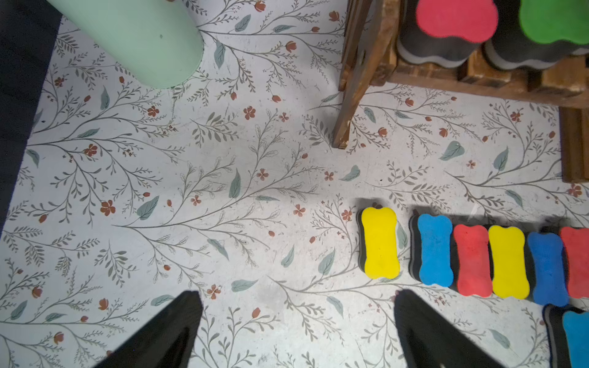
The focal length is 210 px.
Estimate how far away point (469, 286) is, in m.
0.218
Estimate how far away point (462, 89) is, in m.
0.127
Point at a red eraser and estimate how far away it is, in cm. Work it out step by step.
Pixel: (467, 19)
Endpoints: (417, 21), (498, 21)
Apparent span = 498 - 417 = 81 px
Real span ≈ 3.7 cm
Depth = focal length × real span / apparent span = 210 × 3.7 / 81 = 9.6 cm
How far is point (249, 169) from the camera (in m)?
0.259
